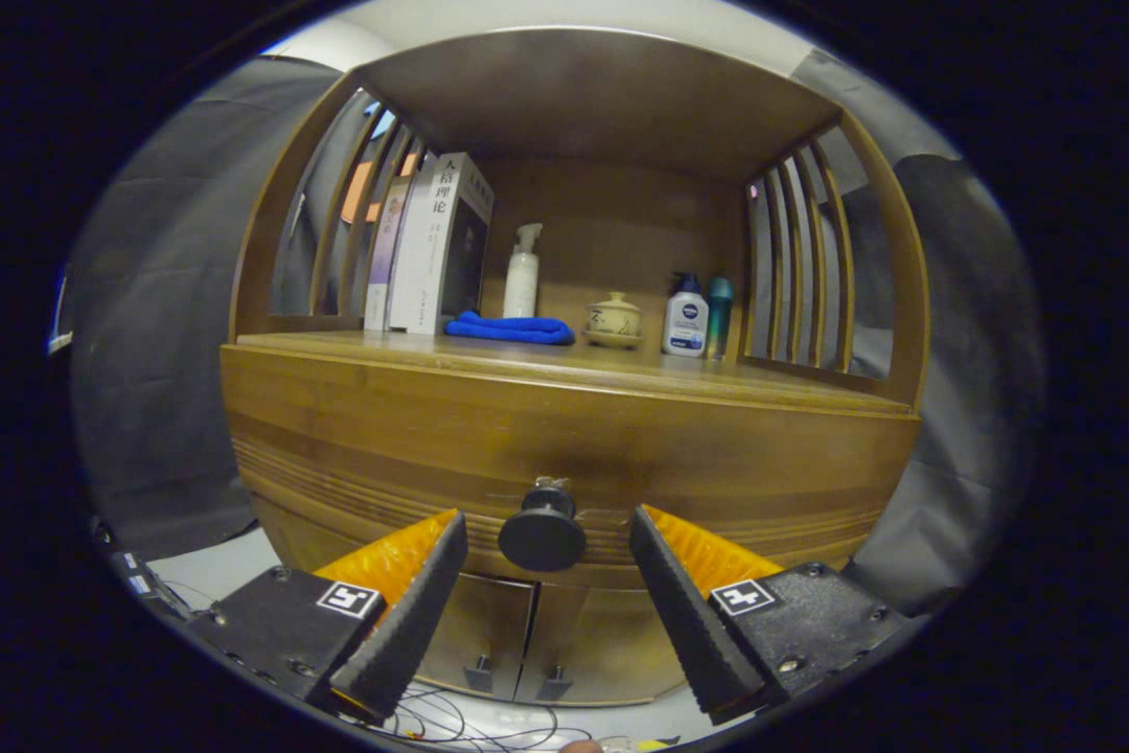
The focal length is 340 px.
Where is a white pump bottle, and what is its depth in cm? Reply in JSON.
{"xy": [521, 272], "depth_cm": 53.5}
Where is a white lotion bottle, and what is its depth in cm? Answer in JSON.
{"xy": [685, 316], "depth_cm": 51.5}
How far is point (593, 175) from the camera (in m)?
0.514
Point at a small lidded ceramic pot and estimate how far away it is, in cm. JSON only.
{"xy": [614, 316], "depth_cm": 53.4}
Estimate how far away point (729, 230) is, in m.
0.526
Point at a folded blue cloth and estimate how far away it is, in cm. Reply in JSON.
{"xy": [511, 327], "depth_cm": 50.1}
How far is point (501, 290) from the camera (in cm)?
58.6
